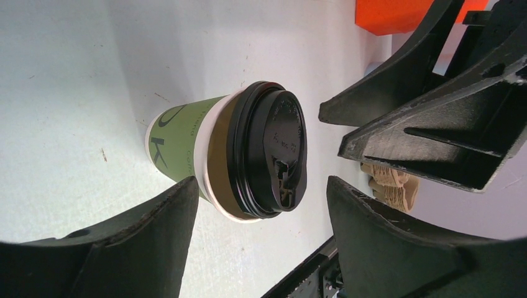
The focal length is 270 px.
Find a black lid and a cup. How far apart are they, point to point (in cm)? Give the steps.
Black lid: at (266, 136), depth ≈ 14.1 cm
Cup: at (227, 139), depth ≈ 13.9 cm
Gap across the image ≈ 2.0 cm
Depth gap = 14.1 − 13.9 = 0.2 cm
Total distance = √(gap across the image² + depth gap²) = √(2.0² + 0.2²) = 2.0 cm
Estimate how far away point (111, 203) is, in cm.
21.3
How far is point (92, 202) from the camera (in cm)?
20.3
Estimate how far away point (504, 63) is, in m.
0.126
